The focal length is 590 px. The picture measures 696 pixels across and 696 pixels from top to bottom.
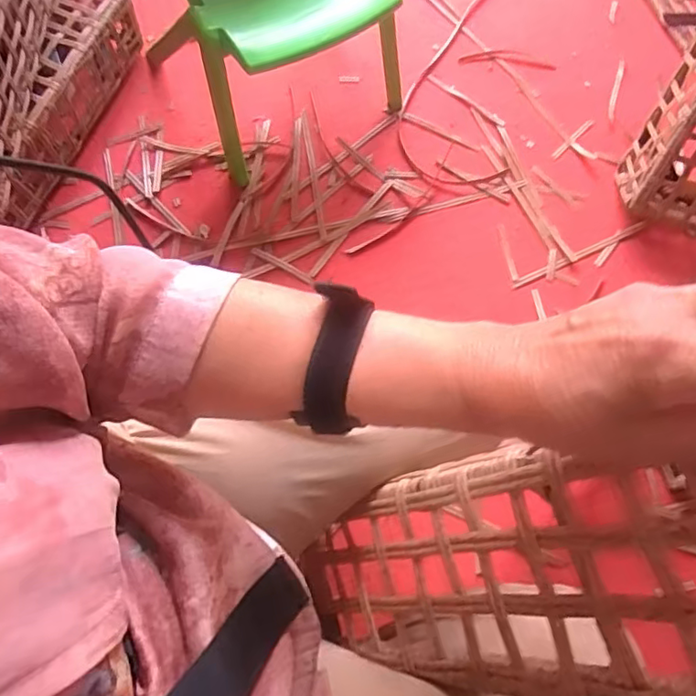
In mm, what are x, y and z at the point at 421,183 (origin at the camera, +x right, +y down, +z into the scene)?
(124, -287, 981)

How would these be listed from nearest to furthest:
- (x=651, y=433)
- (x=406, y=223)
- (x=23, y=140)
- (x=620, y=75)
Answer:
(x=651, y=433) → (x=23, y=140) → (x=406, y=223) → (x=620, y=75)

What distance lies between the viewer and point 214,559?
0.33m

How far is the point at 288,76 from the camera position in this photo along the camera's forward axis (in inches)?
38.21

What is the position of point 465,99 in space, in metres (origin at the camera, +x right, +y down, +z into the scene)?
(0.213, -0.459, 1.027)

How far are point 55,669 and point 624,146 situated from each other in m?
1.13

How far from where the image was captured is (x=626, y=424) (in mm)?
244

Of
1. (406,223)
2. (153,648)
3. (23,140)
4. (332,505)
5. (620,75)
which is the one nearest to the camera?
(153,648)

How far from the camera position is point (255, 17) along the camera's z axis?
75.1 centimetres

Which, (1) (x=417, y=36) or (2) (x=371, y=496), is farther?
(1) (x=417, y=36)

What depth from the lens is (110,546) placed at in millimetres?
252

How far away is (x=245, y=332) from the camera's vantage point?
11.45 inches

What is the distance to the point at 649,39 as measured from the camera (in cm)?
110.8

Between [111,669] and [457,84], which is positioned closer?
[111,669]

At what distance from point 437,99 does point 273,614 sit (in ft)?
3.03

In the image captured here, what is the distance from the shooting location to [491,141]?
3.331 ft

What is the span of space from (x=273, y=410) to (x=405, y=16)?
0.95 m

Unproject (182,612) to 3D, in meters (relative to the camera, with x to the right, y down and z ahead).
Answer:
(-0.085, 0.130, 0.317)

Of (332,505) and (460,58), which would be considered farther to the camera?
(460,58)

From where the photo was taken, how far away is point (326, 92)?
1.00m

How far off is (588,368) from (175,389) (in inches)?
7.45

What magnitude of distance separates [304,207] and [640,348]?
2.598 feet

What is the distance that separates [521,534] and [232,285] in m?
0.22
